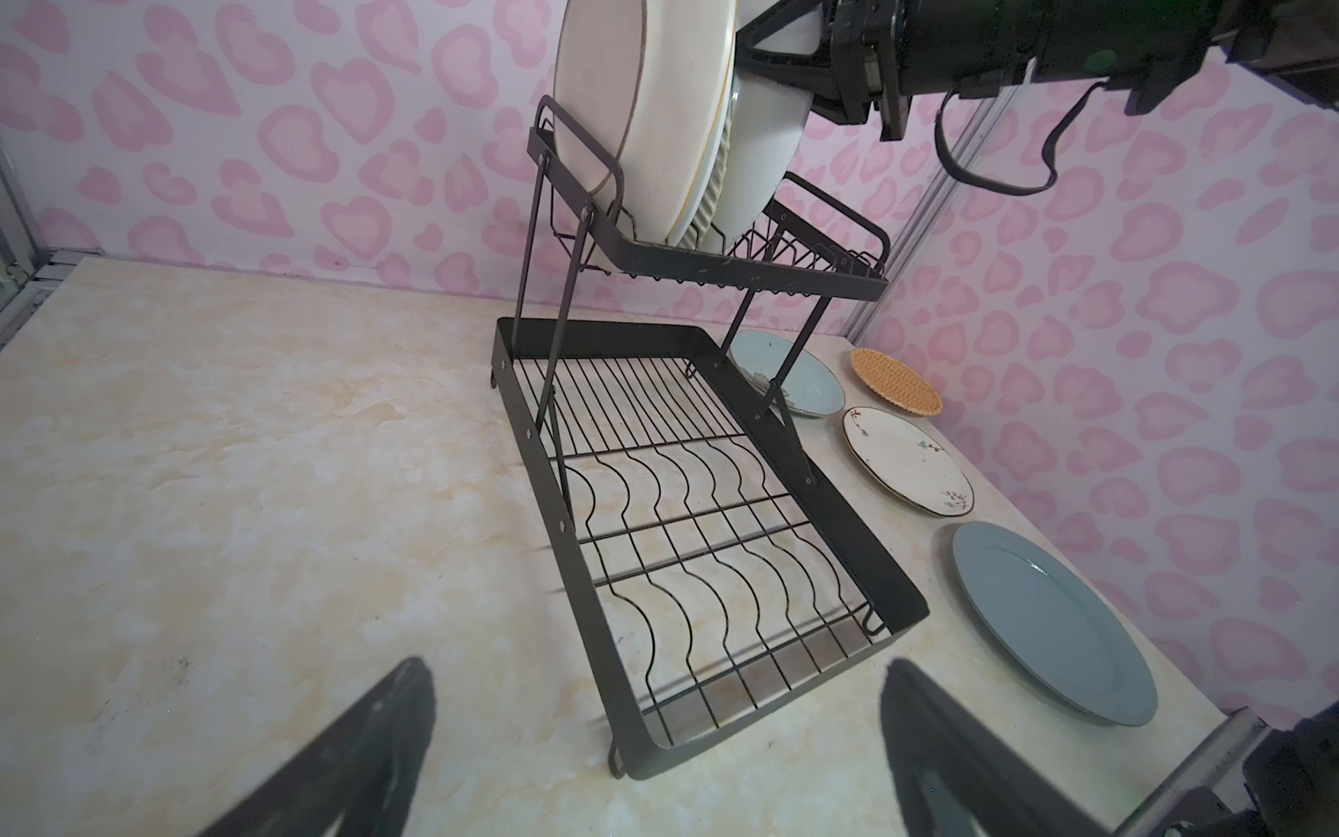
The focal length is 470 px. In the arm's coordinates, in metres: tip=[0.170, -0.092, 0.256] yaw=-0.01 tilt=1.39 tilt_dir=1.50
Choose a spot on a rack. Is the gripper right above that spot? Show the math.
Rack: at (736, 588)
Where the gripper would land: below the image
Error right in the image ≈ 0.169 m
Error up in the image ≈ 0.210 m
Image right, in the arm's axes = (cos(yaw), sin(yaw)) = (cos(-0.01), sin(-0.01)) = (1.000, -0.010)
Image up, in the arm's axes = (-sin(yaw), cos(yaw)) = (0.010, 1.000)
Move = error right * image right + error up * image up = 0.169 * (1.000, -0.010) + 0.210 * (0.010, 1.000) = (0.171, 0.208) m
Goal = tip + move = (0.170, -0.092) + (0.171, 0.208) = (0.341, 0.116) m
Distance to move = sqrt(0.171^2 + 0.208^2) = 0.269 m
Lined up (within 0.02 m)? 0.269 >= 0.02, so no
